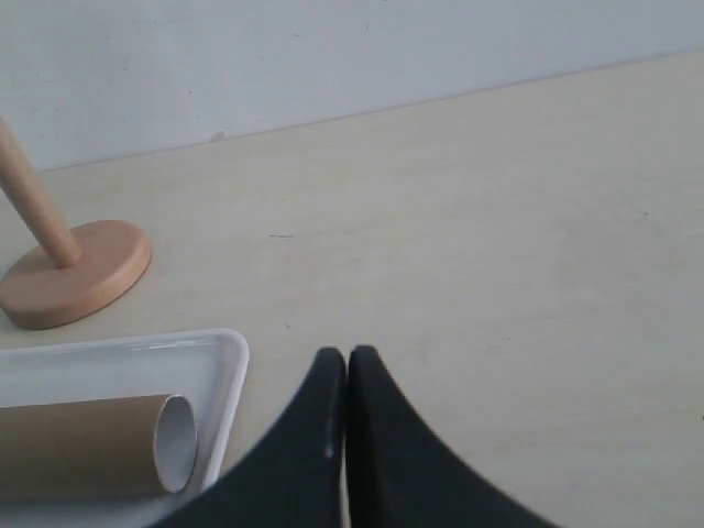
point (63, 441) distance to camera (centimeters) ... 29
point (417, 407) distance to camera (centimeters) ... 32
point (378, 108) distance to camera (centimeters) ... 67
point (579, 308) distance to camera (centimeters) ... 35
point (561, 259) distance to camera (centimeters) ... 40
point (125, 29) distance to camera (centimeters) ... 61
